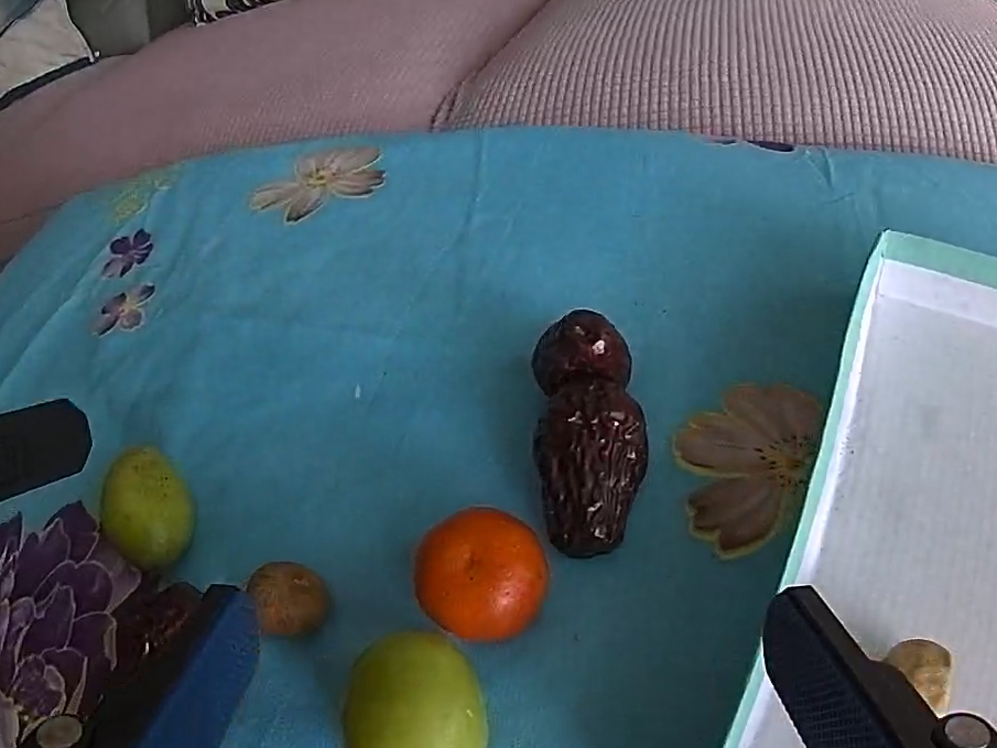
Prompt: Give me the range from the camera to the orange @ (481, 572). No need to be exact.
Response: About 18 cm

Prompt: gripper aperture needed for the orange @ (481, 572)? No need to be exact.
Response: About 4 cm

